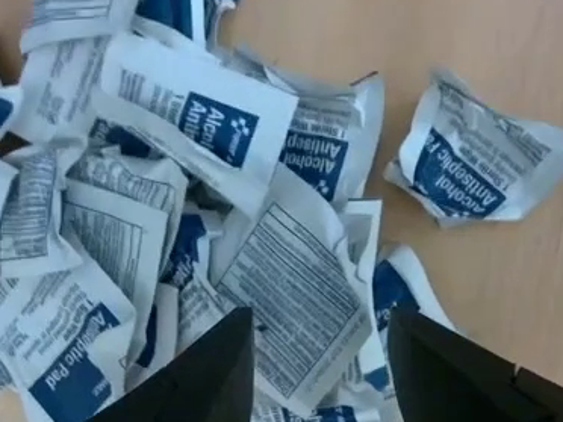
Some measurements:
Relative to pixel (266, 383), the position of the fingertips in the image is higher.
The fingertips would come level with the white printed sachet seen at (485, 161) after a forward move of 39 mm.
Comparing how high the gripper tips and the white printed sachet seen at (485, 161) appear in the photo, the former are lower.
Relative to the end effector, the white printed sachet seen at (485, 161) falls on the right.
